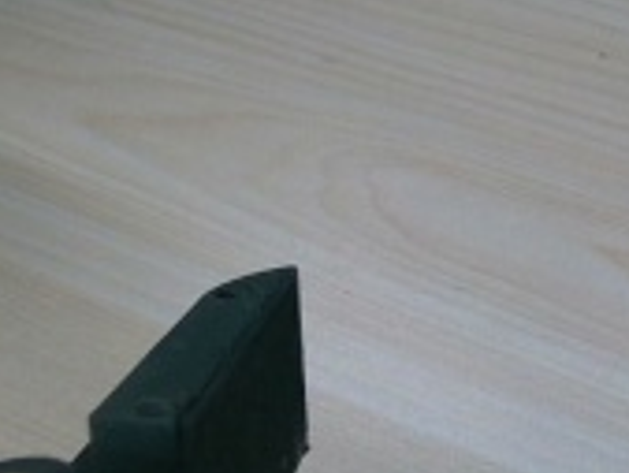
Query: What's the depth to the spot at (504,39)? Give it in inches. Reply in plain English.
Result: Measured from the camera, the spot at (504,39) is 10.8 in away.
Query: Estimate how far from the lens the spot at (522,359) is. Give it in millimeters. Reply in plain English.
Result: The range from the camera to the spot at (522,359) is 188 mm.
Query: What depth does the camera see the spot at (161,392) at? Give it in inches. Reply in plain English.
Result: In camera coordinates, the spot at (161,392) has a depth of 3.0 in.
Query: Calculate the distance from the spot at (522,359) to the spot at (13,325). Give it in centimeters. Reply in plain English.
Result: The spot at (522,359) and the spot at (13,325) are 12.3 cm apart.
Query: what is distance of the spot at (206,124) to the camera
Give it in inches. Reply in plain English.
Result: In camera coordinates, the spot at (206,124) has a depth of 10.1 in.
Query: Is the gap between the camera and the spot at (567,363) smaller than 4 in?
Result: No
